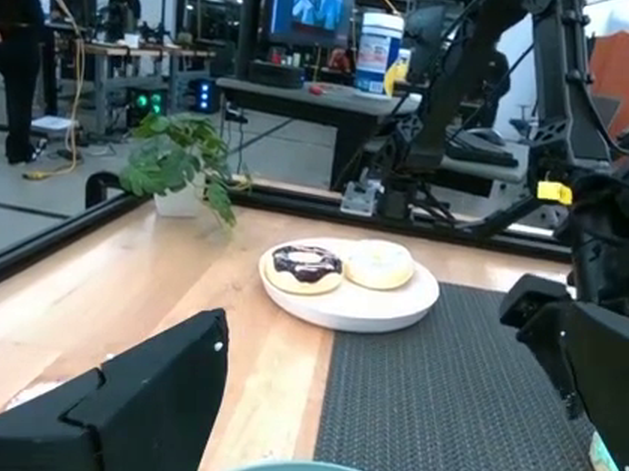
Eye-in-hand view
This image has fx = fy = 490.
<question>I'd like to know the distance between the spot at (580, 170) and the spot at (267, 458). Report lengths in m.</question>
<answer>Looks like 0.354 metres.</answer>
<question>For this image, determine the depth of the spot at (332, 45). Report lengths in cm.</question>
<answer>It's roughly 145.9 centimetres from the lens.</answer>
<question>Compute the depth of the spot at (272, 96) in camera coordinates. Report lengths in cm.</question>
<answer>The camera is 117.6 centimetres from the spot at (272, 96).</answer>
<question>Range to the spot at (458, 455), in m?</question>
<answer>Estimated at 0.330 metres.</answer>
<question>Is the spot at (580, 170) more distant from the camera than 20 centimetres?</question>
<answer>Yes.</answer>
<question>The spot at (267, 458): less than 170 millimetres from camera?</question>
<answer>No.</answer>
